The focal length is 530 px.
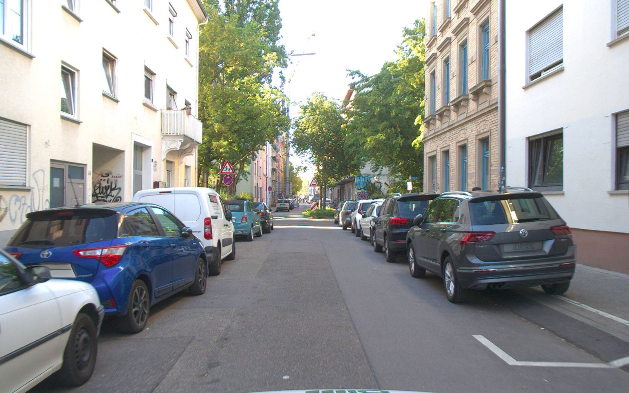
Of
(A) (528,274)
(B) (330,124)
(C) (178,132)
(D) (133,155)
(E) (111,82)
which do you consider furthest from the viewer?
(B) (330,124)

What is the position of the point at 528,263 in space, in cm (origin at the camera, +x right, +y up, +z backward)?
(280, -89, -709)

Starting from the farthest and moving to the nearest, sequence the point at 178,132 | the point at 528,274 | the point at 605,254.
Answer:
1. the point at 178,132
2. the point at 605,254
3. the point at 528,274

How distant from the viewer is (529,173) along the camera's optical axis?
13926mm

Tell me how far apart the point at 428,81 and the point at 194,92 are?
41.1 ft

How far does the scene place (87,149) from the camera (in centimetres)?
1460

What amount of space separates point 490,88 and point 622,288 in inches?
373

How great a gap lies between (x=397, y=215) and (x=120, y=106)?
995 cm

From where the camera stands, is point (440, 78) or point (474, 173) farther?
point (440, 78)

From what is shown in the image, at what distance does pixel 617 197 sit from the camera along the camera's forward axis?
396 inches

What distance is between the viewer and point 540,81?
13.3m

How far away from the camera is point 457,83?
20577 millimetres

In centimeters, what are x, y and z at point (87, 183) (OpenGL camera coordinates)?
(-643, 26, -1466)

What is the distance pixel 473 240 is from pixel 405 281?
2997mm

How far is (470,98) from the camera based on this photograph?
62.1 feet

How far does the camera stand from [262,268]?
39.7 ft

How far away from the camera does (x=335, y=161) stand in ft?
146

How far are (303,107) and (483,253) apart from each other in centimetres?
4010

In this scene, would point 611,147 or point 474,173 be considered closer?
point 611,147

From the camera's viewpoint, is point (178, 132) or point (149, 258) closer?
point (149, 258)

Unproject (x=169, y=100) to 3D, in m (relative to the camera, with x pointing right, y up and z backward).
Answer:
(-6.77, 3.98, -23.87)

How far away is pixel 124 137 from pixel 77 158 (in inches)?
148

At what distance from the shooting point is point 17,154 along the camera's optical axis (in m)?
11.1
